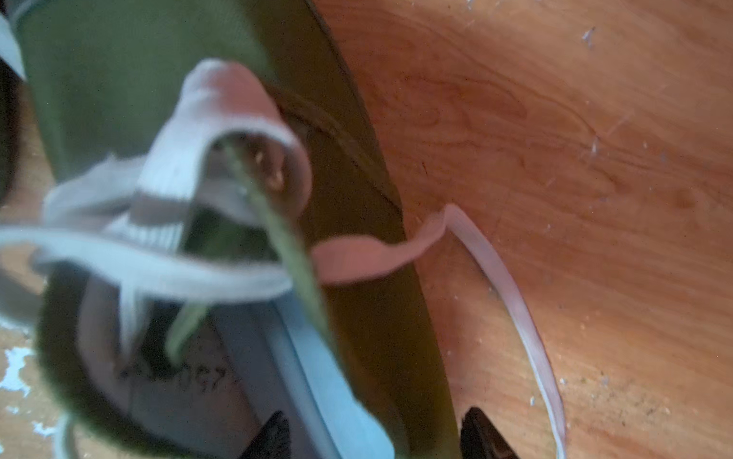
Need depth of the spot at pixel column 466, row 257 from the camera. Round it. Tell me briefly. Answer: Depth: 15 centimetres.
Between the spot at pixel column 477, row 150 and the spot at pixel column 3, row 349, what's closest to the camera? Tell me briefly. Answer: Closer: the spot at pixel column 477, row 150
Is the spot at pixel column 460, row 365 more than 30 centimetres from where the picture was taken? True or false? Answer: false
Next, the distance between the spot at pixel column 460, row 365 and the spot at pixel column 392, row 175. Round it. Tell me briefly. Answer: Around 9 centimetres.
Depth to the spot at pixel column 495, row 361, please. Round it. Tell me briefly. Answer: Looks like 15 centimetres.
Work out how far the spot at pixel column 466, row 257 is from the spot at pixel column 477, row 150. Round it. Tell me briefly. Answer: Estimated: 4 centimetres.
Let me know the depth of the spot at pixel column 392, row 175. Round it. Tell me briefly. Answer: Close to 14 centimetres.
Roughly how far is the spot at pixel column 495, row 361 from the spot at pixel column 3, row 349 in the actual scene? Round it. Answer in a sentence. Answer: My estimate is 24 centimetres.
